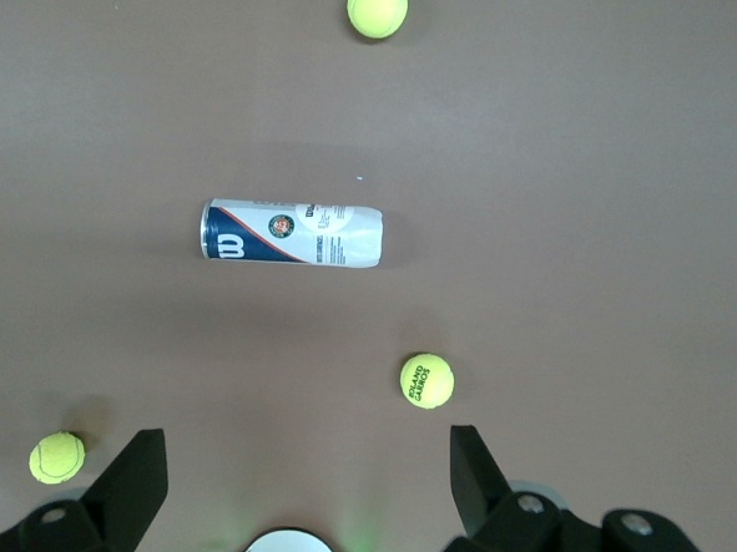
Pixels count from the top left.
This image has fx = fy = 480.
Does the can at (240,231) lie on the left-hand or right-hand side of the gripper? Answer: Left
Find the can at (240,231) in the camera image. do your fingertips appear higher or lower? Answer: Lower
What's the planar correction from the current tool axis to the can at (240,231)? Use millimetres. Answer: Left by 103 millimetres, up by 45 millimetres
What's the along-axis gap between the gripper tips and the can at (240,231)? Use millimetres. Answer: Around 408 millimetres
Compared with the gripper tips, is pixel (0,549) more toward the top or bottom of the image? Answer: Bottom
